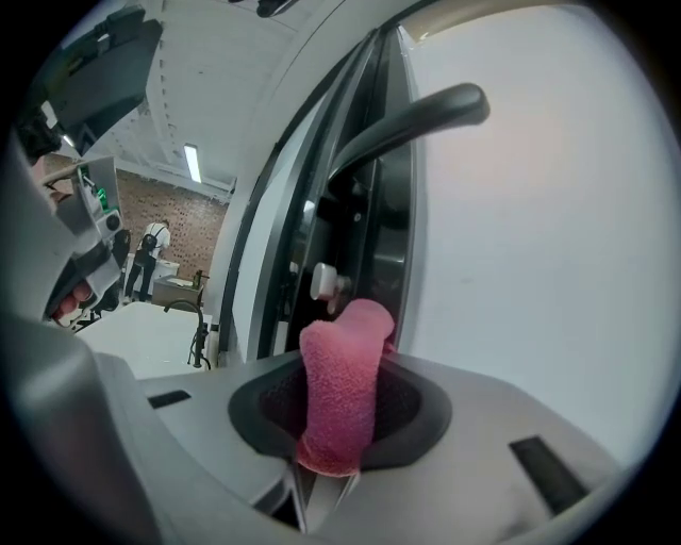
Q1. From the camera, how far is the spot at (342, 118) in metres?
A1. 0.20 m.

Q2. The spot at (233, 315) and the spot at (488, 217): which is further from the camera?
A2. The spot at (233, 315).

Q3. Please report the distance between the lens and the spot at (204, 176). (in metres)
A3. 2.30 m.

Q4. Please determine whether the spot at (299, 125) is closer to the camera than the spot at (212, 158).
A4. Yes.

